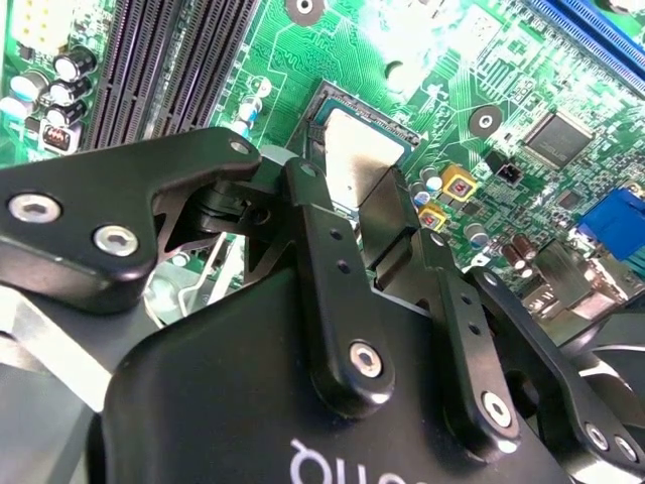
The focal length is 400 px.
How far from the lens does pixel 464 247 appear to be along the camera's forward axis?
183 mm

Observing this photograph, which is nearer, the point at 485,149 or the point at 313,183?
the point at 313,183

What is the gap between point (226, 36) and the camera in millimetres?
124

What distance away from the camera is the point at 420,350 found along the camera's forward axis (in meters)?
0.09

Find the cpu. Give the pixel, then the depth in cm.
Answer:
(352,151), 14.6 cm

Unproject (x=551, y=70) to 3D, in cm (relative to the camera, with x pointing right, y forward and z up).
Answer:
(7.8, 13.4, 5.8)

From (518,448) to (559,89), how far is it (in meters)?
0.12

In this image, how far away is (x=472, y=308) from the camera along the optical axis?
99 millimetres

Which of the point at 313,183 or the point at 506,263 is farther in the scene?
the point at 506,263

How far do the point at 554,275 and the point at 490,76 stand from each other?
91 millimetres

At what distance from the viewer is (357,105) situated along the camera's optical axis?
0.14m

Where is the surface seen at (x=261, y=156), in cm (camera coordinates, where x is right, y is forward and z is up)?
(-1.6, 11.2, 2.3)

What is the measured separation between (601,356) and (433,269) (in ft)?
0.26

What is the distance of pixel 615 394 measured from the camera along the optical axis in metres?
0.13

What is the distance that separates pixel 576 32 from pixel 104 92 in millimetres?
150

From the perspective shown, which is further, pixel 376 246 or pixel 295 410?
pixel 376 246

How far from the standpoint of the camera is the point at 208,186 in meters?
0.10

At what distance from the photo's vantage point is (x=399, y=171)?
5.99 inches
